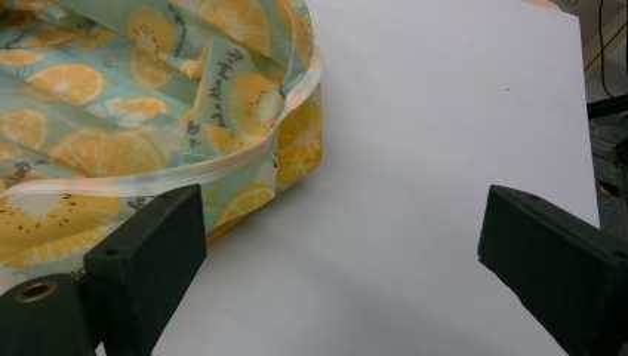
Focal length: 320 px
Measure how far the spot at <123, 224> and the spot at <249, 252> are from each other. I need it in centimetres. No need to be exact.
Just about 9cm.
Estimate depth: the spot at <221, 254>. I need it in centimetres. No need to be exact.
Looks like 16cm.
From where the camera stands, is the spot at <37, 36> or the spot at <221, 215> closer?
It's the spot at <221, 215>.
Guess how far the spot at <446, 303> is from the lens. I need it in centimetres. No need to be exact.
About 15cm.
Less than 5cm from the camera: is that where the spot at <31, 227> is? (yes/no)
no
